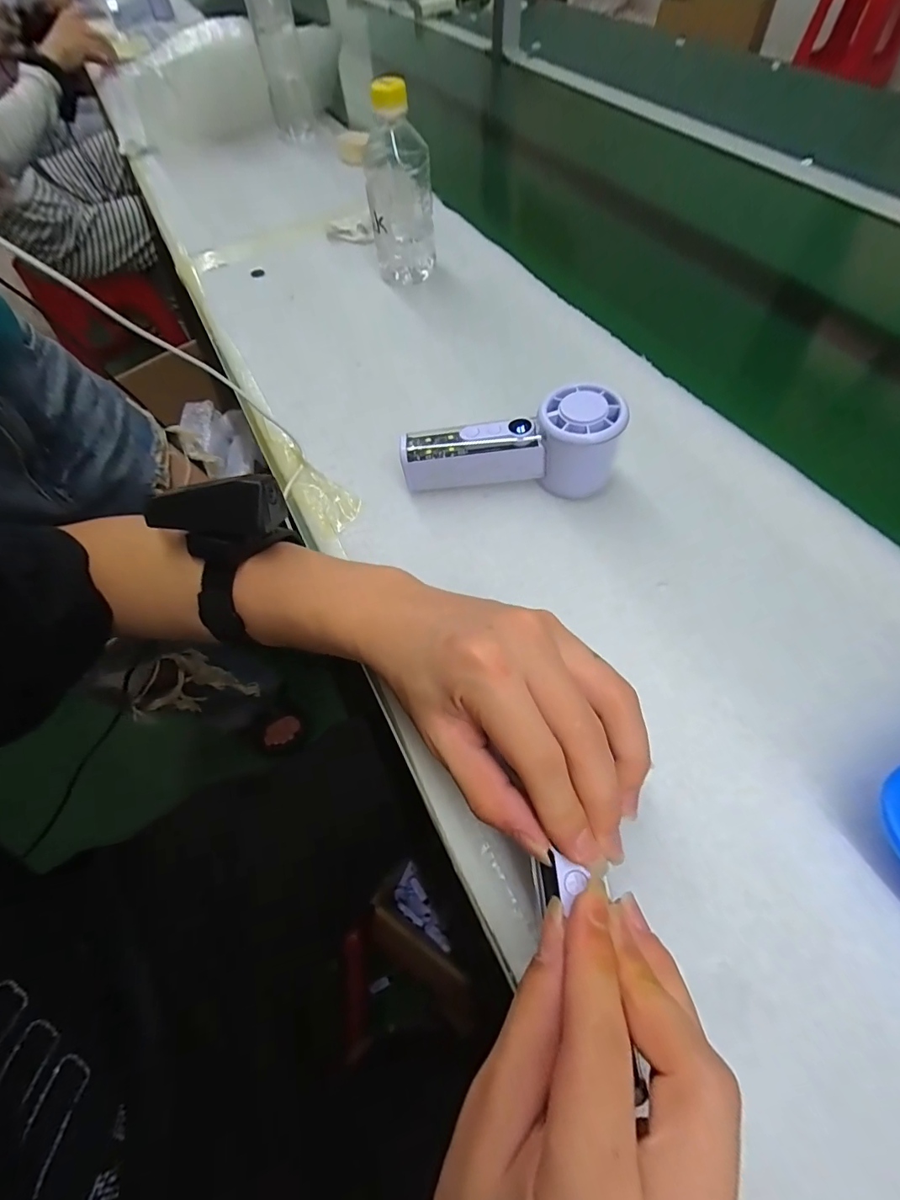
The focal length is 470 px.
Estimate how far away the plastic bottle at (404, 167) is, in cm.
46.2
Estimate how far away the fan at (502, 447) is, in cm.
33.5
